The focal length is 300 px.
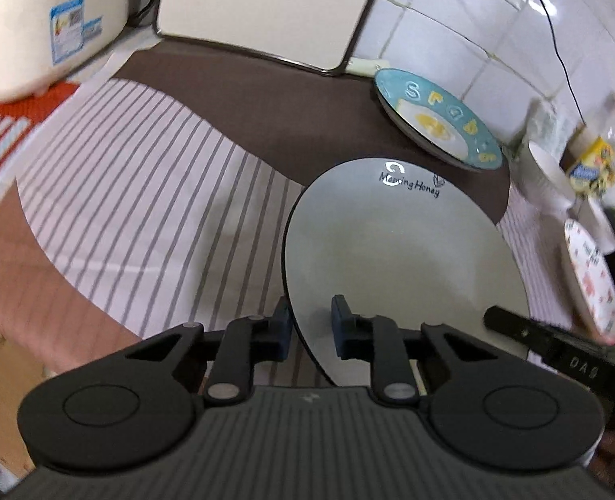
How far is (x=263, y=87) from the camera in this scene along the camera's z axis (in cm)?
28.8

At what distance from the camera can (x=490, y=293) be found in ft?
0.649

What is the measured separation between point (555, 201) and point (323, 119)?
0.347 meters

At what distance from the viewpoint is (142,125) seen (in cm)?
21.3

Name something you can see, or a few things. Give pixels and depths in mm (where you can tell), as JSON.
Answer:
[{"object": "blue egg plate", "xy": [439, 119], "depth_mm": 374}, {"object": "carrot plate", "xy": [591, 280]}, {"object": "large grey plate", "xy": [407, 260], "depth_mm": 209}]

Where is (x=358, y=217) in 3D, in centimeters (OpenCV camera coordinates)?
(3.5, -2.2, 20.5)

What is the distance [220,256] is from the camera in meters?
0.181

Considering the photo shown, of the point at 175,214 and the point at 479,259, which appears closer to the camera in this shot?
the point at 175,214

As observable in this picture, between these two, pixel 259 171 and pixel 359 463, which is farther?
pixel 259 171

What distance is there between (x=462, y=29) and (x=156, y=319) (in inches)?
19.77

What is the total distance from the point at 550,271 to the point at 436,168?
0.211 metres

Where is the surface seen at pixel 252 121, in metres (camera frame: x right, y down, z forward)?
(-0.051, -0.117, 0.253)

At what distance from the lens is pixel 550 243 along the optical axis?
327 mm

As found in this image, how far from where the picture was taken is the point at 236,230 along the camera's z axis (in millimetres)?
193

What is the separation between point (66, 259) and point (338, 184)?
0.617ft

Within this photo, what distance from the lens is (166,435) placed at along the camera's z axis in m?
0.045

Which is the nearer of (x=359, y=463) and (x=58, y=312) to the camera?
(x=359, y=463)

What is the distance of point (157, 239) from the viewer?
0.172 meters
